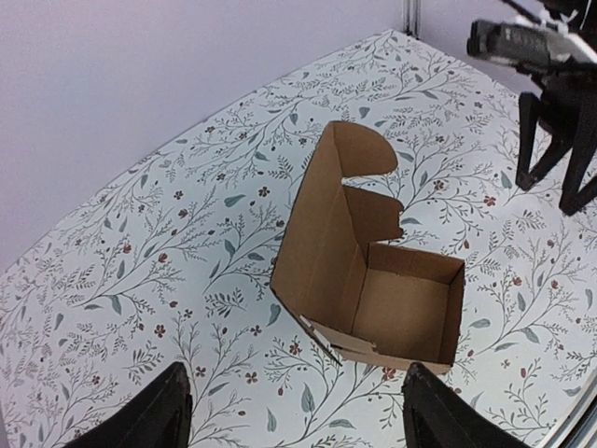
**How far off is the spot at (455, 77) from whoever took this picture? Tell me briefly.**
Looks like 20.4 inches.

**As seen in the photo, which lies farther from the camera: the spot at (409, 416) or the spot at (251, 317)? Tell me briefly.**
It's the spot at (251, 317).

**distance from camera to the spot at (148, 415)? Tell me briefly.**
The spot at (148, 415) sits about 2.5 inches away.

